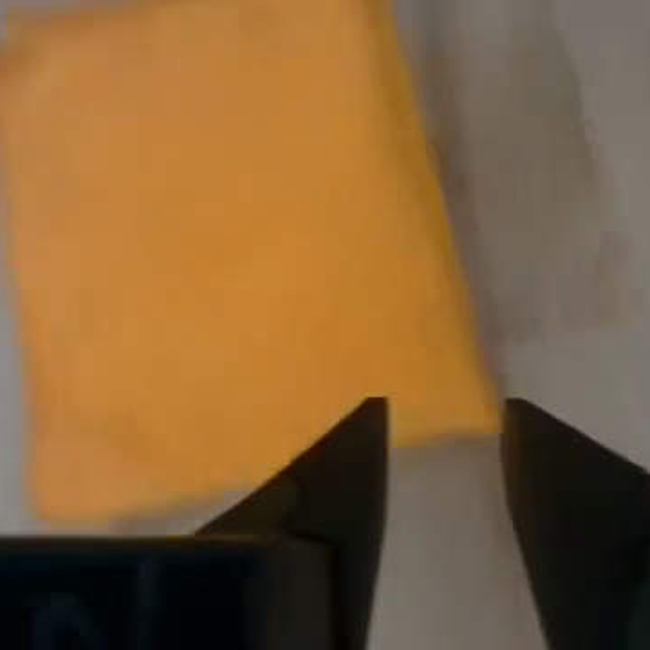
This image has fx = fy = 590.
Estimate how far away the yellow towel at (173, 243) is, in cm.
21.7
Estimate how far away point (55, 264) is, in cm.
21.3
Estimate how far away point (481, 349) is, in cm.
19.4
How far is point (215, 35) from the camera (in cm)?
22.4
